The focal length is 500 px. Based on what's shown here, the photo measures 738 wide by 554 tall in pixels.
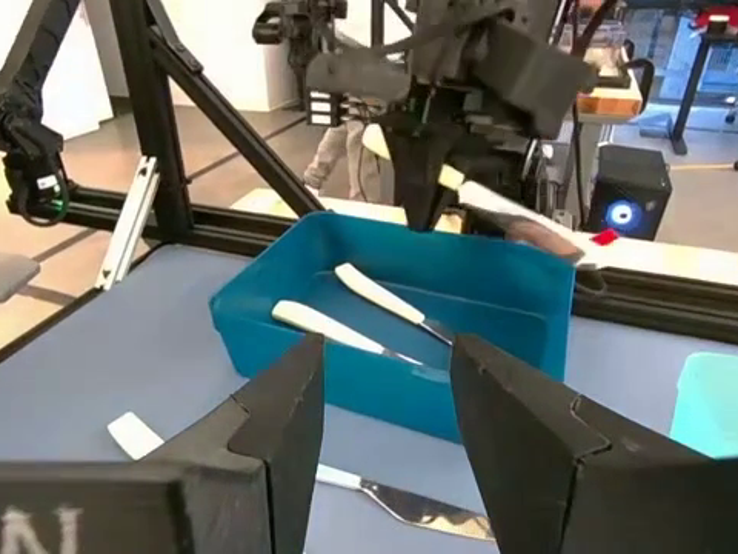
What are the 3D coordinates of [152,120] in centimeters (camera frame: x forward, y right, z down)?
(52.8, -23.3, -16.8)

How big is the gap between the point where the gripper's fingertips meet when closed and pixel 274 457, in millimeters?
54

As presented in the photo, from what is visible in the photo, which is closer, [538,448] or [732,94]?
[538,448]

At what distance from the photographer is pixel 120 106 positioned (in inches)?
154.12

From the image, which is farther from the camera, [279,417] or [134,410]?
[134,410]

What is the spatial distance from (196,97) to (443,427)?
0.412 meters

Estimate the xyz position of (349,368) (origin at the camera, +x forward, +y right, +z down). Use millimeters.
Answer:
(346, -14, 63)

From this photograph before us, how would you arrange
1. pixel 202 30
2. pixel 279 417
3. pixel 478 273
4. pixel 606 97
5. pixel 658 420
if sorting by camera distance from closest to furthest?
pixel 279 417 → pixel 658 420 → pixel 478 273 → pixel 606 97 → pixel 202 30

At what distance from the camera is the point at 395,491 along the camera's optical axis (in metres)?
0.314

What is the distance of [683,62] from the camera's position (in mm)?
3395

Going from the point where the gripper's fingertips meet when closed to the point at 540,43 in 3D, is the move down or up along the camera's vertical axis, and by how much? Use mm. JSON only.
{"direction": "up", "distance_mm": 138}

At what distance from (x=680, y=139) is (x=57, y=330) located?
12.618 feet

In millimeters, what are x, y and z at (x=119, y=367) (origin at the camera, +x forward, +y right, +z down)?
(416, -212, 76)

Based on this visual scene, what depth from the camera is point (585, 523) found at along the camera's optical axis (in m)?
0.062

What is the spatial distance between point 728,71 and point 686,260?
3885mm

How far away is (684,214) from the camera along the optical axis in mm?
2433

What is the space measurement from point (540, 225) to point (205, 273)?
35.2 cm

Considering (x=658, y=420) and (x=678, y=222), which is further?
(x=678, y=222)

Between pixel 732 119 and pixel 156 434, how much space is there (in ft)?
14.263

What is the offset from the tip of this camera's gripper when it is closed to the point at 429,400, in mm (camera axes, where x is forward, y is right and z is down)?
(223, 33, 64)

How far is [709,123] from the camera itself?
3577mm

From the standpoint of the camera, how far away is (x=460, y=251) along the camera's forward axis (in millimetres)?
463

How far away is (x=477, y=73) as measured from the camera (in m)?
0.285

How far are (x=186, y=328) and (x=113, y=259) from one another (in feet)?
0.466

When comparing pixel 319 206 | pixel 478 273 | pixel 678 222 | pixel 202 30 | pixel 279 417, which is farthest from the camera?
pixel 202 30

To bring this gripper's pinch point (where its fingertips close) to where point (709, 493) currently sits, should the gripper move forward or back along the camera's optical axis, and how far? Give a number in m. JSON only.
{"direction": "back", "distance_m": 0.066}

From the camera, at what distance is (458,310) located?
47.8 cm
